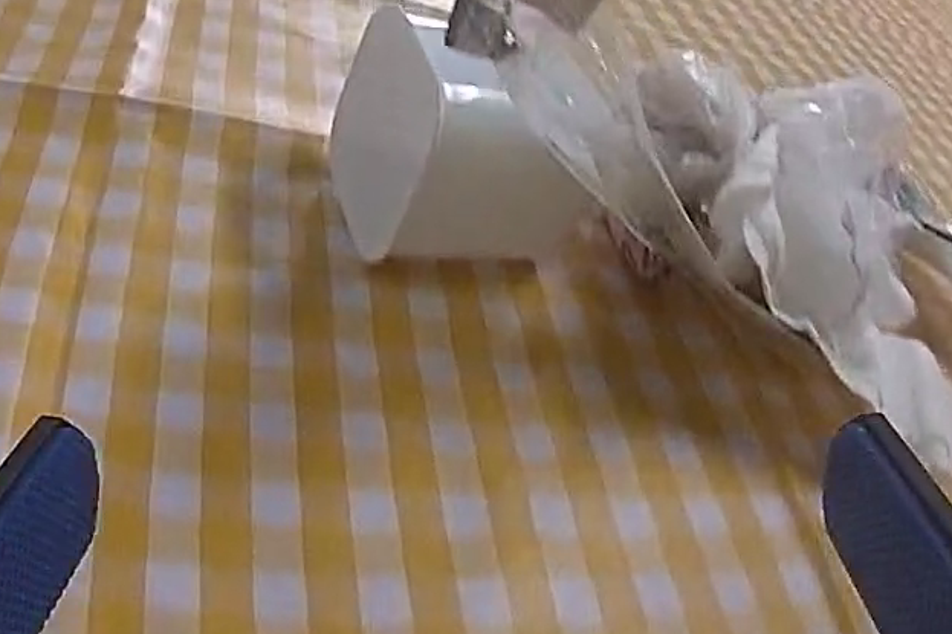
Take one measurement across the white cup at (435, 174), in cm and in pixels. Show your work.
Actual span ≈ 7.0 cm
Edges: (353, 63), (499, 259)
Span in pixels = √((499 - 353)² + (259 - 63)²) = 244 px
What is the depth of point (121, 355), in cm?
20.5
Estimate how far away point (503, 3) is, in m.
0.184
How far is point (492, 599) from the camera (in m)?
0.185
